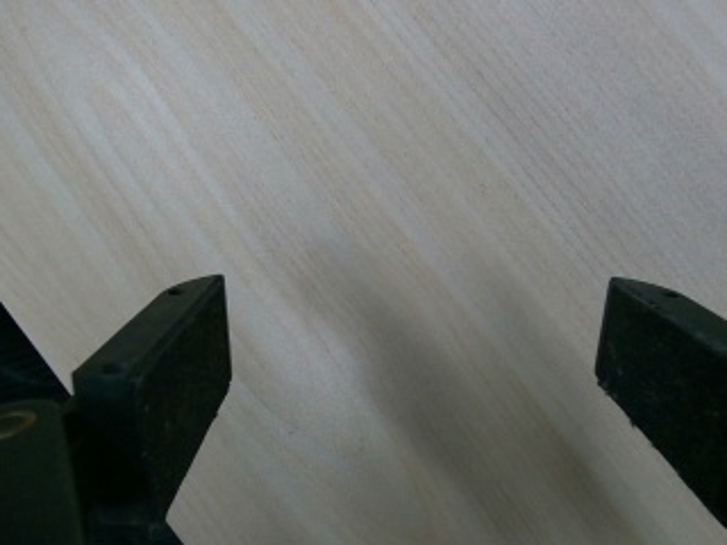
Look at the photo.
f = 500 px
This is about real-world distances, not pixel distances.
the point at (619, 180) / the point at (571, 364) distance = 5 cm
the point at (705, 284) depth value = 12 cm
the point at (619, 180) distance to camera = 12 cm
